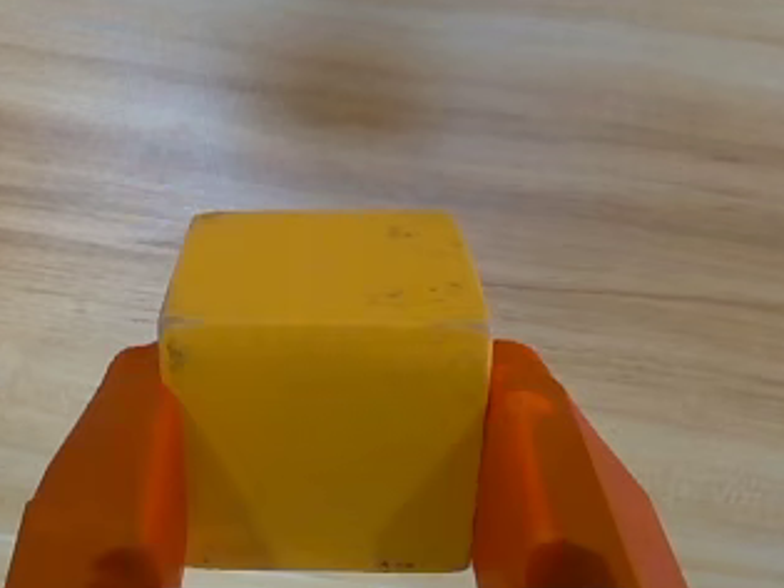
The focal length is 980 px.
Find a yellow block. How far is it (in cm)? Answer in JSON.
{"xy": [324, 335], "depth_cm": 12.1}
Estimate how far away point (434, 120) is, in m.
0.232
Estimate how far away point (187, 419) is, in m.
0.127
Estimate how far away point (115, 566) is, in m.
0.100
